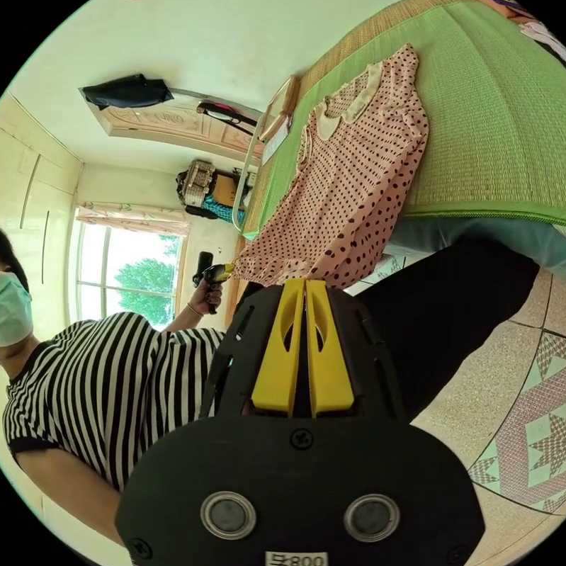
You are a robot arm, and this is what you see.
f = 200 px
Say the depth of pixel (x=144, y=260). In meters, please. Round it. Approximately 3.00 meters
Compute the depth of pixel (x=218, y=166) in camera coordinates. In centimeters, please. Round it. Approximately 243 centimeters
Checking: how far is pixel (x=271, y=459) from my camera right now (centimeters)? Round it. Approximately 4 centimeters
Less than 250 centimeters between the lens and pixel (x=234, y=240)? No
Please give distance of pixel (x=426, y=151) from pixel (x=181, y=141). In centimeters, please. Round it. Approximately 263 centimeters
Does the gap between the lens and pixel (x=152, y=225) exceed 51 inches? Yes
